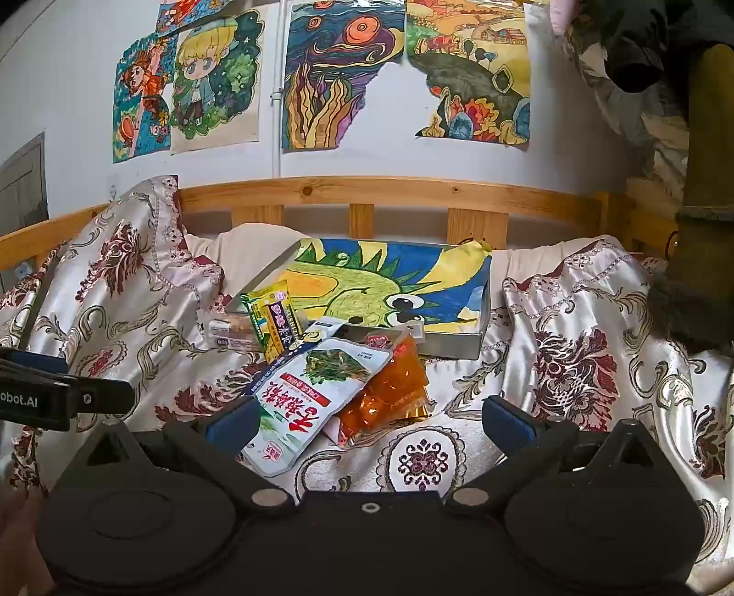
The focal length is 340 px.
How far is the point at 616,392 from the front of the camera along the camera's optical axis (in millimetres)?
256

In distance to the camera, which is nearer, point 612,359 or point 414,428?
point 414,428

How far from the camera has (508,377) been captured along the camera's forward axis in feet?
0.987

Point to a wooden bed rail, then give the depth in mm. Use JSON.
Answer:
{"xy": [390, 193], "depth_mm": 609}

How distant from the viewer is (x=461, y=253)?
0.553m

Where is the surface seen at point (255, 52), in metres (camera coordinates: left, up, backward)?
(0.259, 0.596, -0.569)

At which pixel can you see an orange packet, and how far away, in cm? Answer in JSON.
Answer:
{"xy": [385, 394], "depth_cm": 28.0}

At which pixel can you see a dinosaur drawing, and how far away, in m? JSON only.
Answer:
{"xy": [394, 288], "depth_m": 0.526}

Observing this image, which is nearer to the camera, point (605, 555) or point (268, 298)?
point (605, 555)

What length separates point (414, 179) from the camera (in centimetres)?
59.3

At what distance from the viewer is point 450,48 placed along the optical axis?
524 millimetres

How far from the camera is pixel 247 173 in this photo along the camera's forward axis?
2.268 ft

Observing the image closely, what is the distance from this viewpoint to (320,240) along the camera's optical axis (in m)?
0.636

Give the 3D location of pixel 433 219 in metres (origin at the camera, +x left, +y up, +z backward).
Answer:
(-0.120, 0.187, -0.636)

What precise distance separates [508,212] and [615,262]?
0.800 ft

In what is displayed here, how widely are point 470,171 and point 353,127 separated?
10.07 inches

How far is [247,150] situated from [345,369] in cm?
61.4

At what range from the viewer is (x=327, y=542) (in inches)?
1.78

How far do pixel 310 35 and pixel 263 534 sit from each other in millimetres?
820

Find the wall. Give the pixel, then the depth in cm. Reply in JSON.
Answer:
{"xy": [394, 111], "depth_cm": 60.5}

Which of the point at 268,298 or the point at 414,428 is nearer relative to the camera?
the point at 414,428

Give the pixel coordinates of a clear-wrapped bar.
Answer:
(229, 332)
